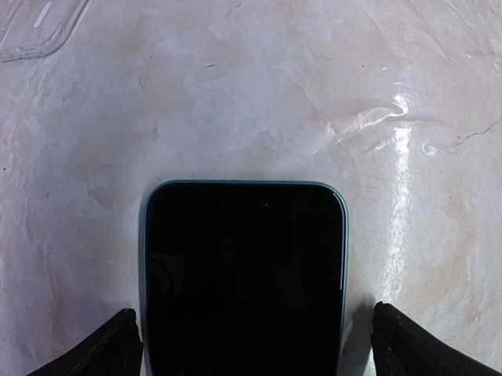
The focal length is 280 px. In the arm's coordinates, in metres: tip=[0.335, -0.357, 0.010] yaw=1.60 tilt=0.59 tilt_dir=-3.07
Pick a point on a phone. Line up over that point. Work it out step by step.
Phone: pixel (246, 256)
Going straight down, the gripper lands at: (255, 325)
Error right in the picture ≈ -0.001 m
Error up in the picture ≈ 0.027 m
Picture right, in the arm's axes = (cos(yaw), sin(yaw)) = (cos(1.60), sin(1.60)) = (-0.029, 1.000)
Picture up, in the arm's axes = (-sin(yaw), cos(yaw)) = (-1.000, -0.029)
Move = error right · picture right + error up · picture up = -0.001 · (-0.029, 1.000) + 0.027 · (-1.000, -0.029) = (-0.027, -0.002) m
Goal = tip + move = (0.335, -0.357) + (-0.027, -0.002) = (0.308, -0.359) m
Distance to move = √((-0.027)² + (-0.002)²) = 0.027 m
Already lined up (within 0.02 m)? 0.027 ≥ 0.02, so no
